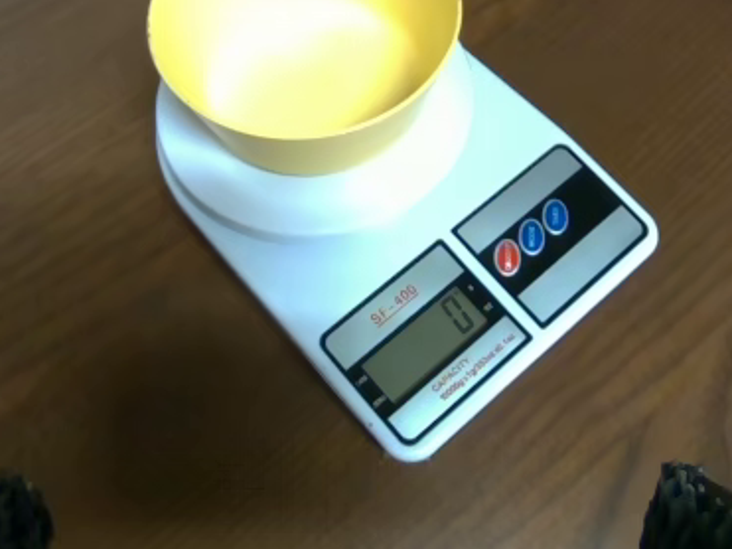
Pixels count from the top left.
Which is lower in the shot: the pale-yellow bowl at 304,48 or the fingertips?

the fingertips

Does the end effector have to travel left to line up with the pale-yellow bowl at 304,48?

yes

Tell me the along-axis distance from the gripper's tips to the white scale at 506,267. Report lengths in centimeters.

17.3 centimeters

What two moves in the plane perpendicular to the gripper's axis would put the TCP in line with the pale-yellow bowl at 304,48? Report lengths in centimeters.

2.1 centimeters left, then 4.1 centimeters up

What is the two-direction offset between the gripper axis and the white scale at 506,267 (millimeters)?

65 millimeters right, then 39 millimeters down

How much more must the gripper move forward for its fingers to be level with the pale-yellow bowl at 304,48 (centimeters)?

23.4 centimeters

